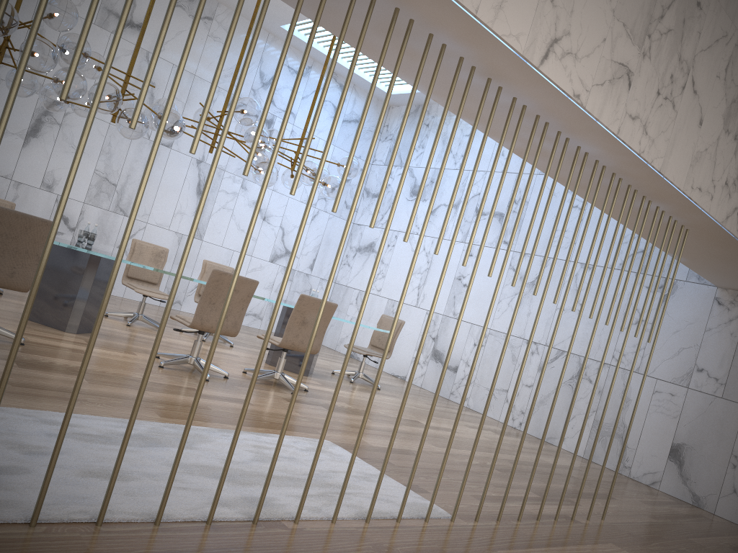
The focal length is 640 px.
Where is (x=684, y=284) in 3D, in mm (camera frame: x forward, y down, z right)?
(7861, 102, 3878)

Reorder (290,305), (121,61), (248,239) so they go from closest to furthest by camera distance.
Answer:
(248,239)
(290,305)
(121,61)

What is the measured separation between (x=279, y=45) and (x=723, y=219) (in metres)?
8.34

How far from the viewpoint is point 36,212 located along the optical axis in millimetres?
9139

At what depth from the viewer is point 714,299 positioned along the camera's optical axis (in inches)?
298

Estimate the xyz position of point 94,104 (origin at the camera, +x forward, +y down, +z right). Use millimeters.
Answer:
(2177, -588, -934)

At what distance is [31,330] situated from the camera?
560 centimetres

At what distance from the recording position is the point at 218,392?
5.45m

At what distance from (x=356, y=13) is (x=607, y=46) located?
1.44m

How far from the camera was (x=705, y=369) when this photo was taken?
744cm

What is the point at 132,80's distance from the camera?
9.67 metres

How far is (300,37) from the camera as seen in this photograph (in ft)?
35.5

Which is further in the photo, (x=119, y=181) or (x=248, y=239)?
(x=119, y=181)

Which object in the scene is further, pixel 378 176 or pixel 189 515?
pixel 378 176

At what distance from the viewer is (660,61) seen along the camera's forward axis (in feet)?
13.0

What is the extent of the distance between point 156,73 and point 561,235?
789 centimetres

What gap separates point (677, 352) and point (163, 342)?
19.8ft

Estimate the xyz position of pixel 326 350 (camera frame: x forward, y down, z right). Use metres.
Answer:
(11.86, 1.37, -0.78)

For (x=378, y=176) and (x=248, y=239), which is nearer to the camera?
(x=248, y=239)

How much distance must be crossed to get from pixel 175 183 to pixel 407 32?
8096 mm

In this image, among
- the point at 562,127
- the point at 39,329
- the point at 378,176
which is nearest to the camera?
the point at 562,127

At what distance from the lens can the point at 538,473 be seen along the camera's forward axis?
20.5 feet

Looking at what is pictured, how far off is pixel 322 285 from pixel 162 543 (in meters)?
10.2
